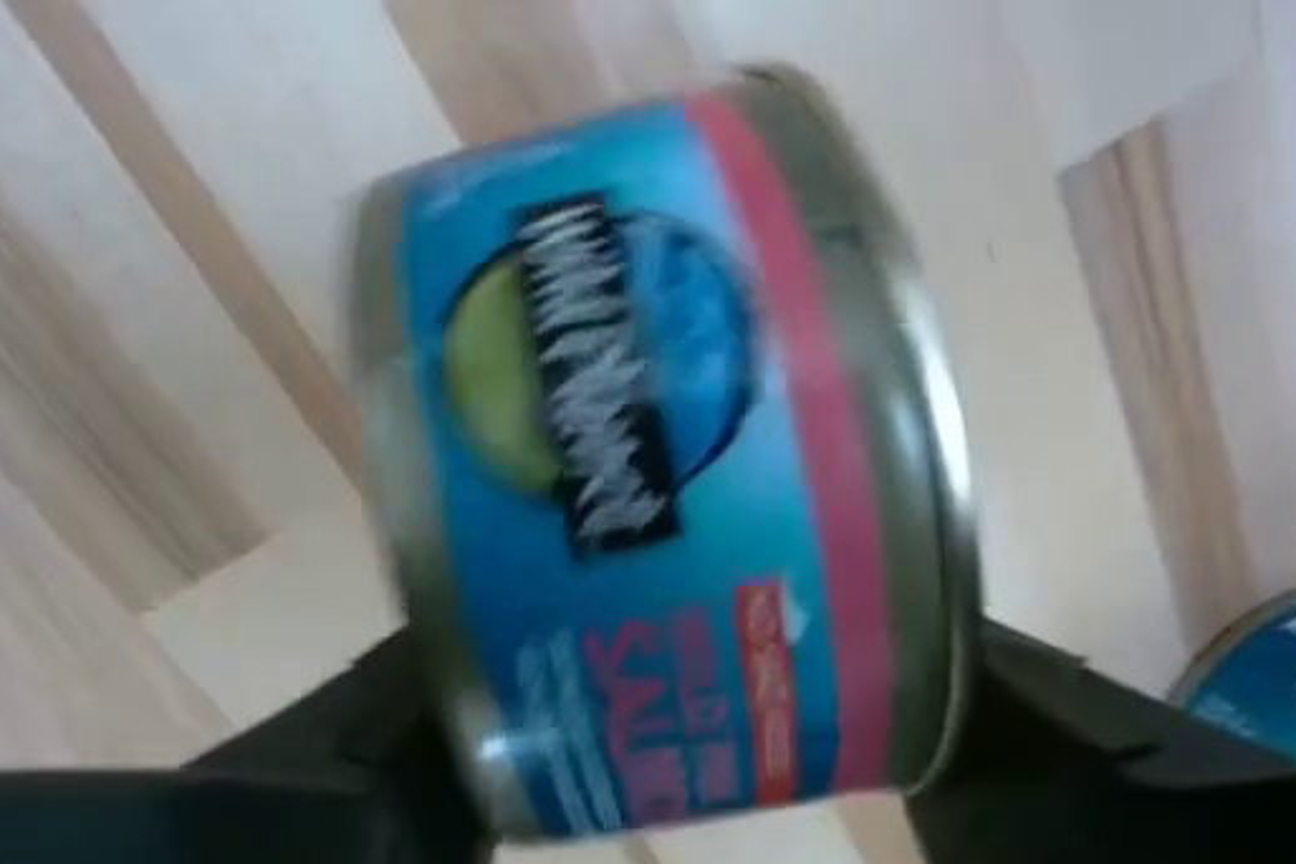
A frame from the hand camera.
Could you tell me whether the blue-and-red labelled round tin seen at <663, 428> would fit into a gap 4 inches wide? Yes
